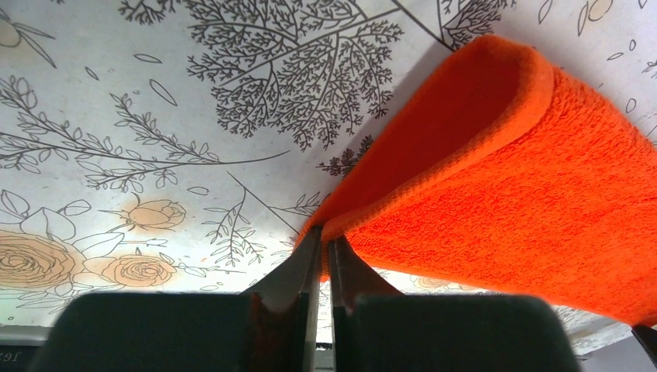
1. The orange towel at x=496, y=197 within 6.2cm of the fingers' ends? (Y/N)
N
